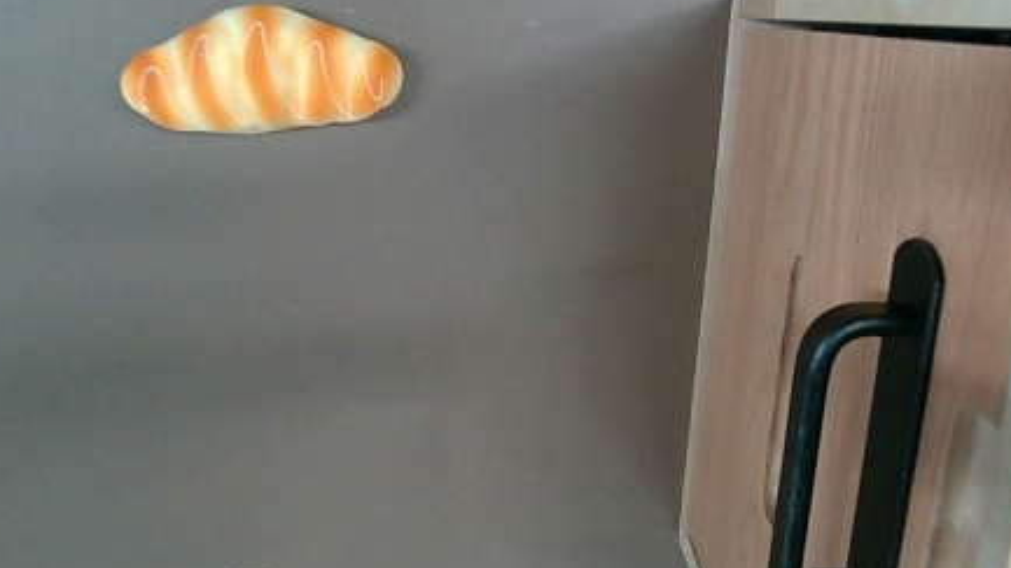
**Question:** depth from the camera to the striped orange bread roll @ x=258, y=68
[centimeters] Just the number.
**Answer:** 44.3

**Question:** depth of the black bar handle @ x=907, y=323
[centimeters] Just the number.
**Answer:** 26.5

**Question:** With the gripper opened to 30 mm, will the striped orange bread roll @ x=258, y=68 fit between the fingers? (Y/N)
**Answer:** N

